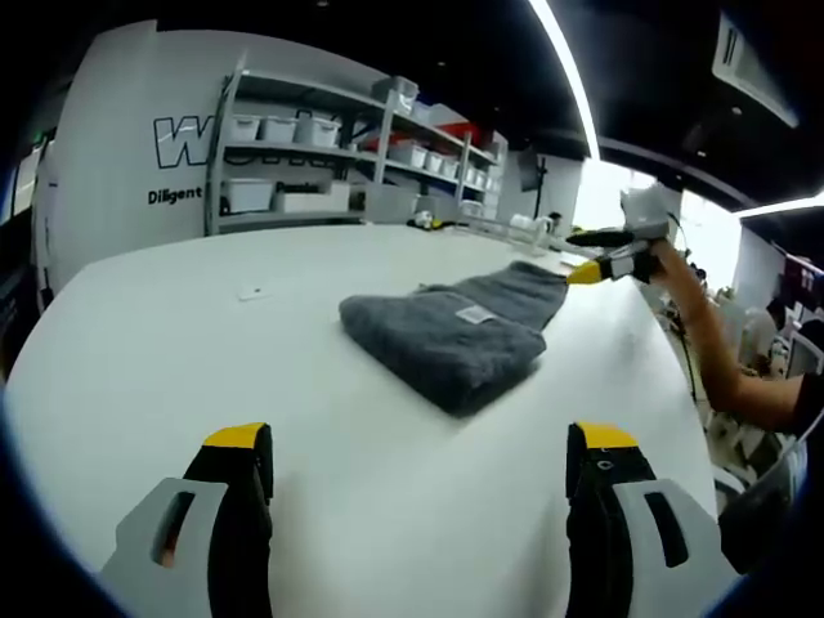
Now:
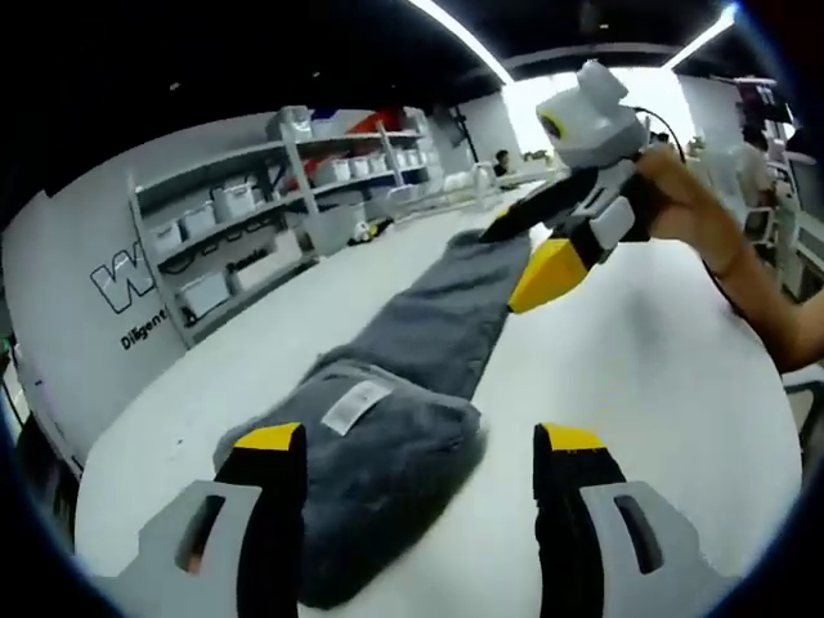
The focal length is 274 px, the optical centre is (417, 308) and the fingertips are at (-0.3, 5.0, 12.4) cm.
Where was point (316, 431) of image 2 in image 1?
[454, 317]
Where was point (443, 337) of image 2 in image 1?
[516, 311]
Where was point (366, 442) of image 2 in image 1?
[492, 332]
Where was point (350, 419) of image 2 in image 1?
[478, 319]
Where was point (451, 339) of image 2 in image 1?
[522, 313]
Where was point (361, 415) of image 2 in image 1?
[484, 319]
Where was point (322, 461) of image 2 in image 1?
[466, 330]
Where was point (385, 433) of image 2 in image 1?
[503, 331]
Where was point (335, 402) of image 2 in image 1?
[462, 308]
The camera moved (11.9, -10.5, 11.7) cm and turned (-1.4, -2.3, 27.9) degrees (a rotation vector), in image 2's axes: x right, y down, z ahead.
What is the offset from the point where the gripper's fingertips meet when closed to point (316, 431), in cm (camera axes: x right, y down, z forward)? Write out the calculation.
In image 1: (454, 317)
Lens distortion: too large to triangulate
Depth ≈ 16.8 cm
Right of the camera ≈ -7.1 cm
Down from the camera ≈ 8.6 cm
Offset = (right, down, depth) − fingertips = (-7.1, 8.6, 16.8) − (-0.3, 5.0, 12.4) = (-6.8, 3.6, 4.4) cm
Between the fingers? no
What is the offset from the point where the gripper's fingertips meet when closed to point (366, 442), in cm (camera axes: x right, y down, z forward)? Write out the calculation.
In image 1: (492, 332)
Lens distortion: too large to triangulate
Depth ≈ 15.0 cm
Right of the camera ≈ -3.1 cm
Down from the camera ≈ 8.1 cm
Offset = (right, down, depth) − fingertips = (-3.1, 8.1, 15.0) − (-0.3, 5.0, 12.4) = (-2.8, 3.1, 2.6) cm
Between the fingers? no
